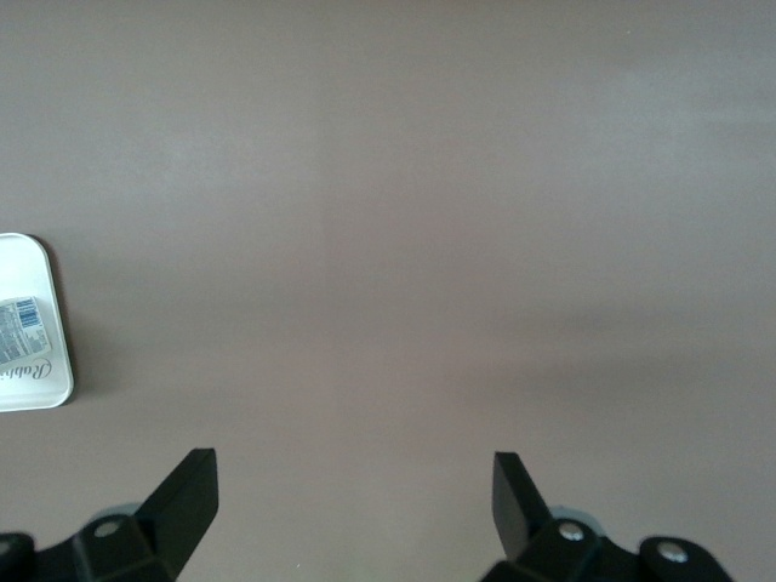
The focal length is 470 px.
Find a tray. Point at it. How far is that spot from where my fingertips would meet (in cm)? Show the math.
Where the fingertips would meet: at (360, 463), depth ≈ 16.4 cm
Tray: at (26, 261), depth ≈ 55.9 cm
Ahead = object depth - fingertip depth = 55.9 - 16.4 = 39.5 cm
Right of the fingertips ≈ -42.9 cm
Down from the fingertips ≈ -9.8 cm
Total distance = sqrt(ahead^2 + right^2 + down^2) = sqrt(39.5^2 + (-42.9)^2 + (-9.8)^2) = 59.1 cm
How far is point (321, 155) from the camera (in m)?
0.550
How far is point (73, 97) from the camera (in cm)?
53.8
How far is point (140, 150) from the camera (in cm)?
54.9
